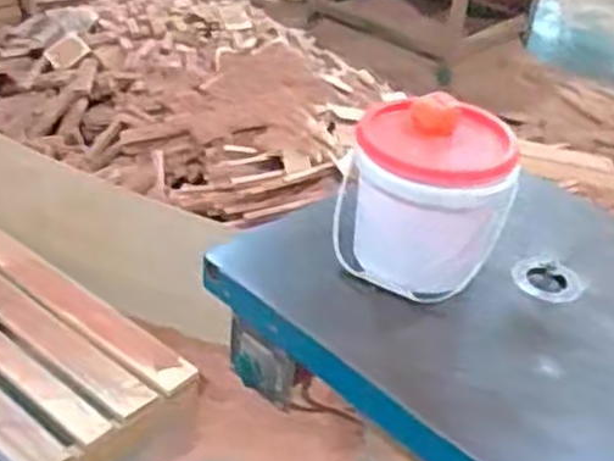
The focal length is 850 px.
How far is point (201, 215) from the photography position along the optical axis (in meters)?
2.289

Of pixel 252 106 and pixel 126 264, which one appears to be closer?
pixel 126 264

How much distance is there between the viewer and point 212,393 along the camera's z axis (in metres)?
2.026

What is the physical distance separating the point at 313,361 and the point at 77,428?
34.35 inches

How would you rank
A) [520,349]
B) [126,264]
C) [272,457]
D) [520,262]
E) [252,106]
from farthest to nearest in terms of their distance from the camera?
[252,106], [126,264], [272,457], [520,262], [520,349]

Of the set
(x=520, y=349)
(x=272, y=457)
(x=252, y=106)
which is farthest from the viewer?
(x=252, y=106)

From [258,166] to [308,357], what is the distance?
1404 mm

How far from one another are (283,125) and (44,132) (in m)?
0.746

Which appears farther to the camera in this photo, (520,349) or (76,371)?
(76,371)

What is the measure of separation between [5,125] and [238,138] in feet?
2.484

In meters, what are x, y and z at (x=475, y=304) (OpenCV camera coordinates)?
(0.217, 0.095, 1.109)

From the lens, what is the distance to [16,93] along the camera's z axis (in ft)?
9.046

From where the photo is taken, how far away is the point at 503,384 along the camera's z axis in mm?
981

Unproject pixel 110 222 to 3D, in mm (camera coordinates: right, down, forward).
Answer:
(-528, -21, 2272)

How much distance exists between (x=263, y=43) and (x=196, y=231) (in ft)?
2.938

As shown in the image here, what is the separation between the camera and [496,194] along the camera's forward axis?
1039 millimetres

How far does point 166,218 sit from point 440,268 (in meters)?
1.257

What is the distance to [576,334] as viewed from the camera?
107.5 cm

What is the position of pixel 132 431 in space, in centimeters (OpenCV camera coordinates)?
(-37.3, 42.8, 180.7)

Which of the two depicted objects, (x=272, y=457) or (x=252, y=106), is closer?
(x=272, y=457)

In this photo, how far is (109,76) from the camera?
268.4cm

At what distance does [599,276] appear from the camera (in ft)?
4.107

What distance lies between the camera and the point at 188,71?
2.702m
